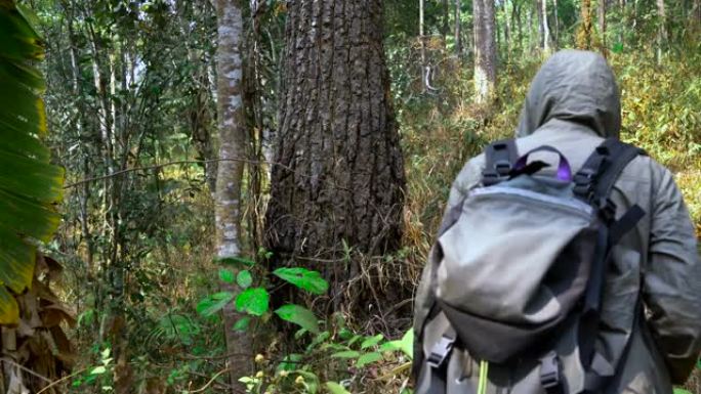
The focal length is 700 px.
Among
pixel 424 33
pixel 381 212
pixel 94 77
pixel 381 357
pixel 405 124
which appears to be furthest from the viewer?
pixel 424 33

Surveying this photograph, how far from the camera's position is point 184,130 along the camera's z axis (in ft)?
23.4

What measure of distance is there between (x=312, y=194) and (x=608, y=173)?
2.62 metres

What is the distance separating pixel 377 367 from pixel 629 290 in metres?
1.88

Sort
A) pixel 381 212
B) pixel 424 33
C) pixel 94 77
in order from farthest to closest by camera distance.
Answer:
pixel 424 33 → pixel 94 77 → pixel 381 212

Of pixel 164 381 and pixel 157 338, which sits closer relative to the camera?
pixel 164 381

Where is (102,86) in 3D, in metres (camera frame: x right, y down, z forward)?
(-2.29, -1.02, 6.43)

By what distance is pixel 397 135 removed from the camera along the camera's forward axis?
4797mm

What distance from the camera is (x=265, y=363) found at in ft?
13.5

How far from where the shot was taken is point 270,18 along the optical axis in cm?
688

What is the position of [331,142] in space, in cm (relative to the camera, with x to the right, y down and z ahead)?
(-13, -36, 462)

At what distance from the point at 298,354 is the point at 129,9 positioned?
401 centimetres

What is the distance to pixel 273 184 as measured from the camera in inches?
187

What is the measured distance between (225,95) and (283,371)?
73.9 inches

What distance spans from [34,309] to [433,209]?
2.86 meters

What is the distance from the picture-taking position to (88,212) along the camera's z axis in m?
6.78

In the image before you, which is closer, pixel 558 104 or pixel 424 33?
pixel 558 104

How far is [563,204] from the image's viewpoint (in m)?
2.03

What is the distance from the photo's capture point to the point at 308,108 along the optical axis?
4.68 meters

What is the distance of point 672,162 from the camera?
27.3 ft

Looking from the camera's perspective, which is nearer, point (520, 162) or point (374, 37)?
point (520, 162)

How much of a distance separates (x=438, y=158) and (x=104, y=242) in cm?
328

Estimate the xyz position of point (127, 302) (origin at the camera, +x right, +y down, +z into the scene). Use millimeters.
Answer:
(-1818, 861, 5680)
